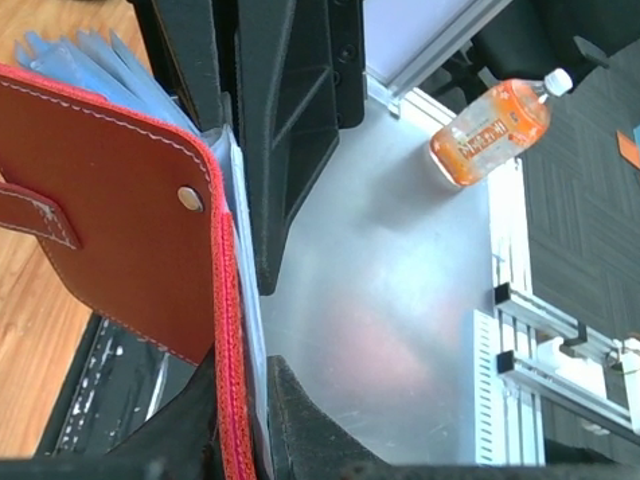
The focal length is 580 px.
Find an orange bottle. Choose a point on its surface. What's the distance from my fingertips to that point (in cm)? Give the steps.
Where the fingertips would meet: at (253, 358), depth: about 14.9 cm
Orange bottle: at (496, 128), depth: about 78.8 cm
Forward = object depth - fingertip depth = 78.8 - 14.9 = 63.9 cm
Right of the fingertips: about 32.9 cm
Down from the fingertips: about -23.3 cm
Total distance = sqrt(forward^2 + right^2 + down^2) = sqrt(63.9^2 + 32.9^2 + (-23.3)^2) = 75.6 cm
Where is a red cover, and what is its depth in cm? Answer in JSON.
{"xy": [93, 162], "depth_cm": 12.9}
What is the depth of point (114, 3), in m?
0.68
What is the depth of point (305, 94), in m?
0.17
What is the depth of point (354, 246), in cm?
72.2
